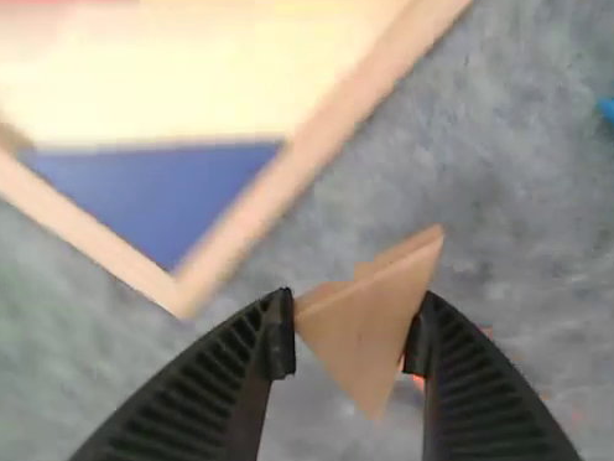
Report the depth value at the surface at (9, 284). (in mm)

171 mm

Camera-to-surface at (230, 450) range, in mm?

89 mm

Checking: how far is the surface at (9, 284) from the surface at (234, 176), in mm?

76 mm

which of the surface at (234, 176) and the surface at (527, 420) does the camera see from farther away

the surface at (234, 176)

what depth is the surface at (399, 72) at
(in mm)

149 mm

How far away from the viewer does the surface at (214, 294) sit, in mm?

176 mm

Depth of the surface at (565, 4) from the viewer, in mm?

150 mm

